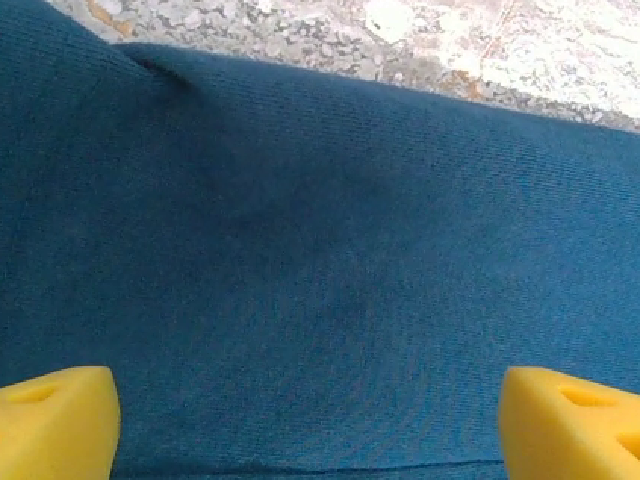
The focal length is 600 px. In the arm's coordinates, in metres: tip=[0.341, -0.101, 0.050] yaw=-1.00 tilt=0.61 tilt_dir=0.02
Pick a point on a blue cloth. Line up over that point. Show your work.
Blue cloth: pixel (307, 264)
Where the gripper would land: (262, 363)
Offset right in the image ≈ 0.010 m
Offset up in the image ≈ 0.019 m
Image right, in the arm's axes = (cos(yaw), sin(yaw)) = (cos(-1.00), sin(-1.00)) = (0.540, -0.841)
Image up, in the arm's axes = (-sin(yaw), cos(yaw)) = (0.841, 0.540)
Move = offset right × image right + offset up × image up = 0.010 × (0.540, -0.841) + 0.019 × (0.841, 0.540) = (0.021, 0.002) m
Goal = tip + move = (0.341, -0.101) + (0.021, 0.002) = (0.362, -0.099) m
Length of the move = √(0.021² + 0.002²) = 0.021 m
Lined up to begin with (within 0.02 m)? 0.021 ≥ 0.02, so no
